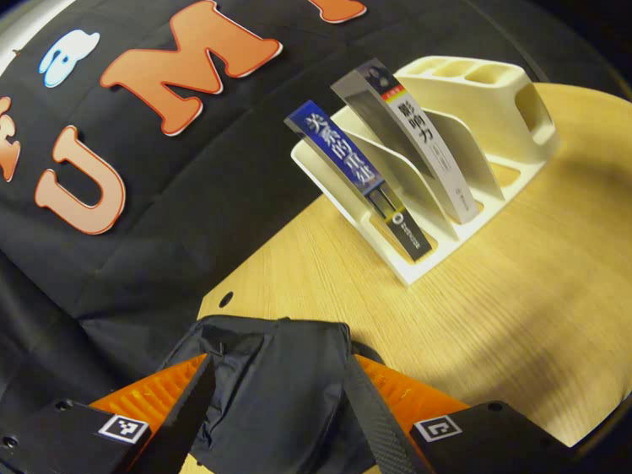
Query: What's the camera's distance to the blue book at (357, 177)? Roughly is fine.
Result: 11 in
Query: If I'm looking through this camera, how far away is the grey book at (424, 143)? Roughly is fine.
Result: 11 in
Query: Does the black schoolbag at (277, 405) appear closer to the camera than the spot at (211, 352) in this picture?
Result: yep
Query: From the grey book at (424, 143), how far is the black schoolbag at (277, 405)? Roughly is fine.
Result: 14 in
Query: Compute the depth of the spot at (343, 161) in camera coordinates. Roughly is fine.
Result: 11 in
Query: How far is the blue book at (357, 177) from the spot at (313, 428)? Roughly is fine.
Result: 11 in
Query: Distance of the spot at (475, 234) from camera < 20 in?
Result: yep
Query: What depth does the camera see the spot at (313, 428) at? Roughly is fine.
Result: 7 in
